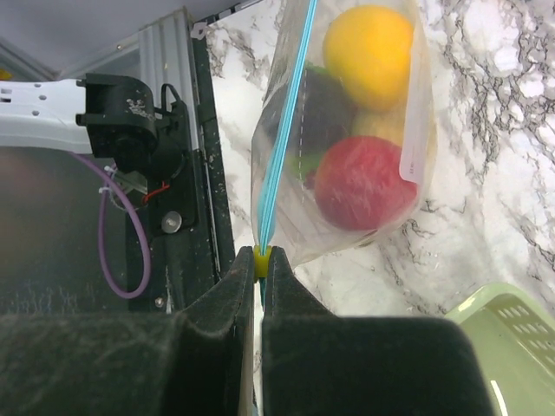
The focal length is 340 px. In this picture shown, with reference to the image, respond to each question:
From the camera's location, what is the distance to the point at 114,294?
17.38 inches

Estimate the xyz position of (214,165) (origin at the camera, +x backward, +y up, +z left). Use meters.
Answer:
(-0.471, 0.062, 0.090)

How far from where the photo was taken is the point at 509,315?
0.889ft

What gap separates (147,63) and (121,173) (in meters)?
0.205

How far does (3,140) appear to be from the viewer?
0.332 metres

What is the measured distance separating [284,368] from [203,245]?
0.406m

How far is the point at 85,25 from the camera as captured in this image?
0.567 metres

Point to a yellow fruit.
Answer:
[368,53]

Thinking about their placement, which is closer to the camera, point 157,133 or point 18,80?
point 157,133

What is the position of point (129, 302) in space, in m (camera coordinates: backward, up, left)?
(-0.431, -0.117, 0.191)

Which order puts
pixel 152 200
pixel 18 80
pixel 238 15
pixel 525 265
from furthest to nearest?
pixel 18 80
pixel 238 15
pixel 152 200
pixel 525 265

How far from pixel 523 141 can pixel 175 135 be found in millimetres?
418

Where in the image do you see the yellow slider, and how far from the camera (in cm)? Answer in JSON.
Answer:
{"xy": [261, 262], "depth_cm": 12.5}

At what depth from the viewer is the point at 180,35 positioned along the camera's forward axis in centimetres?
55.7

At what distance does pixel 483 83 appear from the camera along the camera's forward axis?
0.371 m

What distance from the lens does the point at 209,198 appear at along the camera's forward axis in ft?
1.489

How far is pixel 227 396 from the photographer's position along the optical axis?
6.0 centimetres

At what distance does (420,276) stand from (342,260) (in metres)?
0.078

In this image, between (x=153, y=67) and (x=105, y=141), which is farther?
(x=153, y=67)
